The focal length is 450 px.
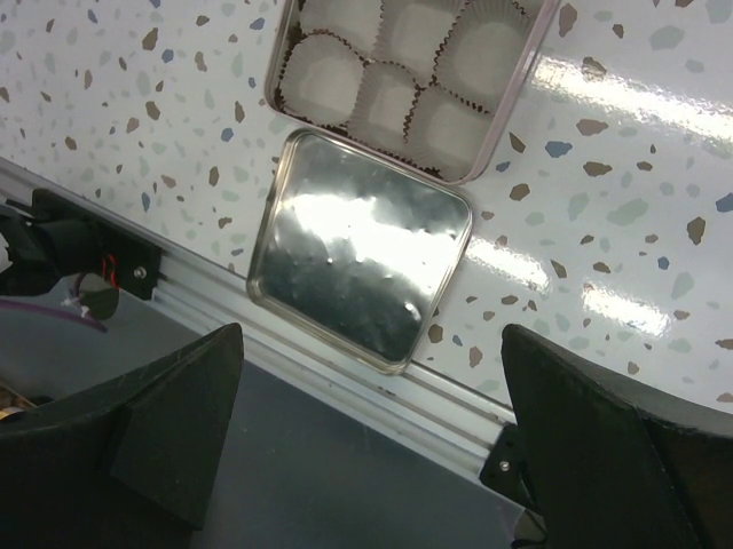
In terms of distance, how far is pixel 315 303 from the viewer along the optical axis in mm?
449

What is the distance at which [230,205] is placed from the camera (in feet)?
1.512

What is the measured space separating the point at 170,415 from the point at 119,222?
508mm

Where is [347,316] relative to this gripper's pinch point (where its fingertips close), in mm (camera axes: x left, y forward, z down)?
(26, 290, 16)

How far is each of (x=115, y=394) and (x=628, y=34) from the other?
369 mm

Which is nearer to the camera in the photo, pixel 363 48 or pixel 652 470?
pixel 652 470

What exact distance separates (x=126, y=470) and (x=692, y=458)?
91 mm

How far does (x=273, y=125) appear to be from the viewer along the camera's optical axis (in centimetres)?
42.1

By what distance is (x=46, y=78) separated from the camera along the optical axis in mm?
510

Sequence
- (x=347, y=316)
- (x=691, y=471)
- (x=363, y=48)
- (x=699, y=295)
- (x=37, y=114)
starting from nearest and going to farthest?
(x=691, y=471), (x=699, y=295), (x=363, y=48), (x=347, y=316), (x=37, y=114)

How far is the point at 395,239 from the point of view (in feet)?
1.324

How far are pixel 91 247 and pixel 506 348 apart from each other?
0.520 metres

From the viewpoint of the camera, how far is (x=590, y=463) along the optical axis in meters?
0.088

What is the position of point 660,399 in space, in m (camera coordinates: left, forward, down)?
(-0.053, 0.083, 0.022)

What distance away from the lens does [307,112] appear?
1.268 feet

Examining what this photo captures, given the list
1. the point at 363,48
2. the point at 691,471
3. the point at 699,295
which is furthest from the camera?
the point at 363,48

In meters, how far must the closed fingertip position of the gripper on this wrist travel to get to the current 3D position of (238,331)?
0.044

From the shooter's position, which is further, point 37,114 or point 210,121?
point 37,114

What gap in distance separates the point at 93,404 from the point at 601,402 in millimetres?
94

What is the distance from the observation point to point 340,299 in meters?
0.437

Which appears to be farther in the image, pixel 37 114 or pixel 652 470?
pixel 37 114

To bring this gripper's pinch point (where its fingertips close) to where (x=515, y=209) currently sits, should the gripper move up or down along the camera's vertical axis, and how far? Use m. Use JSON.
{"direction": "up", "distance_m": 0.076}

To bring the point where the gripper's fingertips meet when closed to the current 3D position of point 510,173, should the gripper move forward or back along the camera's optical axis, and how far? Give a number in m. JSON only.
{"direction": "forward", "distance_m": 0.207}

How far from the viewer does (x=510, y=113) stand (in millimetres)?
346

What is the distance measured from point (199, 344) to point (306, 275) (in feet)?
1.062

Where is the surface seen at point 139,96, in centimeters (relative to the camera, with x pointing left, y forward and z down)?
(24.9, 46.9, -19.5)

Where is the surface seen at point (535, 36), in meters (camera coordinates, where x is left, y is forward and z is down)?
(-0.105, 0.292, -0.161)
